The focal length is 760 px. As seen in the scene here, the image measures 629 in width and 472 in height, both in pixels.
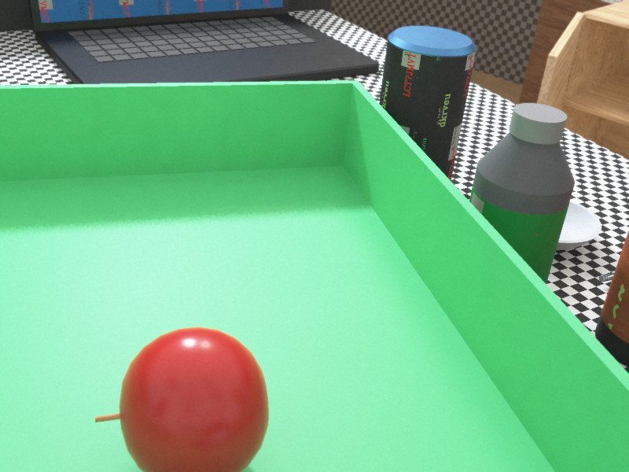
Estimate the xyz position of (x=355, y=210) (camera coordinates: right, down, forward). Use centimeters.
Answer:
(3.1, -1.9, 57.4)

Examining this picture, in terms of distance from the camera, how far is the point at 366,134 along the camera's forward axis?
1.903 ft

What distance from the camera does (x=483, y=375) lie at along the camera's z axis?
42.0 centimetres

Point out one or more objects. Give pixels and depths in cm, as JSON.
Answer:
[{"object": "laptop", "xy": [189, 42], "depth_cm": 86.9}, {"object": "can", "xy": [428, 88], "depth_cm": 55.2}]

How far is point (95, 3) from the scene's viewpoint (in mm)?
884

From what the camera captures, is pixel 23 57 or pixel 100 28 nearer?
pixel 23 57

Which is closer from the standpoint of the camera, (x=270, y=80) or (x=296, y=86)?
(x=296, y=86)

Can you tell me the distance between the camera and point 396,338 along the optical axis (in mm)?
442

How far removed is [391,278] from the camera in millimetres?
497

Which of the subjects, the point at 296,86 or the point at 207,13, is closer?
the point at 296,86

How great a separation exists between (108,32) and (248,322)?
553 mm

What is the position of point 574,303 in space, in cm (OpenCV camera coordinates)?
(16.9, 4.4, 49.5)

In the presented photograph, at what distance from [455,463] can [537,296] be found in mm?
89

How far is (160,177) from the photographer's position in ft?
1.949

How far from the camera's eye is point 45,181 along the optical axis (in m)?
0.573

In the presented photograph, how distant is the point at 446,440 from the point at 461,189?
0.960 feet

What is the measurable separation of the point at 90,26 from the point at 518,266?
67.5cm

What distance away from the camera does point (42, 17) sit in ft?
2.818
